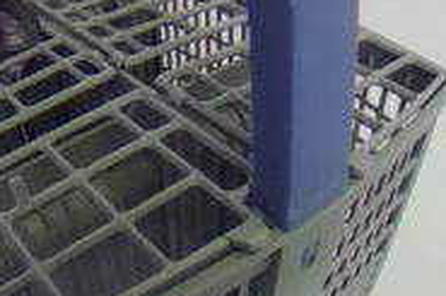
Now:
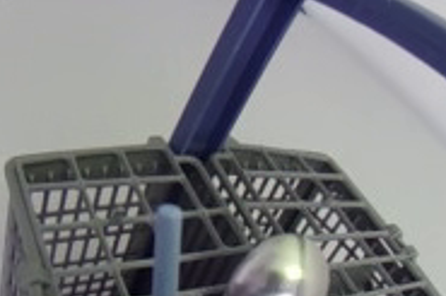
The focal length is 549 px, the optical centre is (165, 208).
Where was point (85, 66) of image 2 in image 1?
out of view
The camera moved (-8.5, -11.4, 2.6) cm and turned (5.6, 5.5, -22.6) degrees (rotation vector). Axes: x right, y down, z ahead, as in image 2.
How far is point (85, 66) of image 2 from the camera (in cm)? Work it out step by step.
Match in image 1: out of view, so can't triangulate
Depth ≈ 48.7 cm
